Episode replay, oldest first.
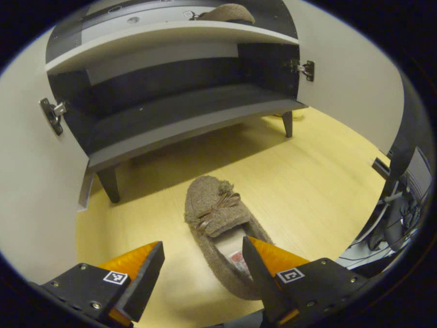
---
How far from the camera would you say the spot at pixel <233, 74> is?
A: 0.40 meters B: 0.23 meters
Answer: A: 0.40 meters
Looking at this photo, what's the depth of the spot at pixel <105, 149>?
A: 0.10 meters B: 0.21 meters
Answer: B: 0.21 meters
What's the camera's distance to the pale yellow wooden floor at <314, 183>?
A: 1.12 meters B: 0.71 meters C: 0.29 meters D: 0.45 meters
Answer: C: 0.29 meters
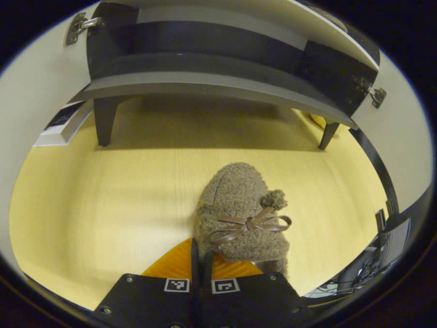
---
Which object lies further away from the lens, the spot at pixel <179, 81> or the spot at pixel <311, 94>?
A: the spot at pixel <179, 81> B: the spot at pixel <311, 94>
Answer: B: the spot at pixel <311, 94>
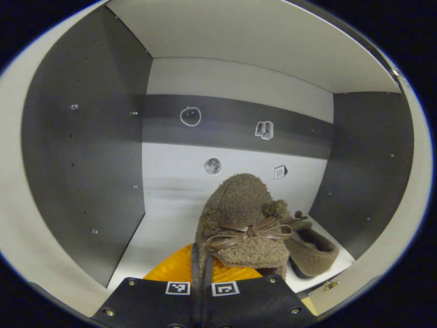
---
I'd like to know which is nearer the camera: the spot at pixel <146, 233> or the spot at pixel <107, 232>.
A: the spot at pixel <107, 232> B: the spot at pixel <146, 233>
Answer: A: the spot at pixel <107, 232>
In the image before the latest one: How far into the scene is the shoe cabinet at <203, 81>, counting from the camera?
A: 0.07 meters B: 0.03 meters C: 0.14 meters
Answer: C: 0.14 meters
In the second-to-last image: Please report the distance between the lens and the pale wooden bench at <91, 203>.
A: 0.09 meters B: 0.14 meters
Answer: B: 0.14 meters
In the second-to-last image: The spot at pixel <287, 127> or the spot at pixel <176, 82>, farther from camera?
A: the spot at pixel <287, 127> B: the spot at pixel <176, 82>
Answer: A: the spot at pixel <287, 127>
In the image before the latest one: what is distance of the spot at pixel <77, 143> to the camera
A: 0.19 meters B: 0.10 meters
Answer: A: 0.19 meters
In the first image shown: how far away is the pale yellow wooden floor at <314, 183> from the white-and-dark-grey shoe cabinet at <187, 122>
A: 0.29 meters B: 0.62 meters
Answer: A: 0.29 meters
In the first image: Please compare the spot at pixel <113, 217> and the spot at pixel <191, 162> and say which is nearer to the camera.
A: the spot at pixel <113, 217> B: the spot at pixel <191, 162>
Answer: A: the spot at pixel <113, 217>
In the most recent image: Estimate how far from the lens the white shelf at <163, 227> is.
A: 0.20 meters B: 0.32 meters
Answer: B: 0.32 meters
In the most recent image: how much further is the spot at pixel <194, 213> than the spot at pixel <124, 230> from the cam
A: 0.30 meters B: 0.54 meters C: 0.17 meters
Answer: C: 0.17 meters
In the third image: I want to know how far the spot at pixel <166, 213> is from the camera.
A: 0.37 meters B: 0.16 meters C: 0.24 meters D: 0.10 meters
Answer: A: 0.37 meters
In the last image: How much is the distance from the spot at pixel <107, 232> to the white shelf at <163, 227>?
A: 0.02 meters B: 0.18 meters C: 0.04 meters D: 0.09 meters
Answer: B: 0.18 meters
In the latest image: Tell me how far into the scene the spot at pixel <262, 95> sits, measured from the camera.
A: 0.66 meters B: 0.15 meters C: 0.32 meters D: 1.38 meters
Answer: C: 0.32 meters
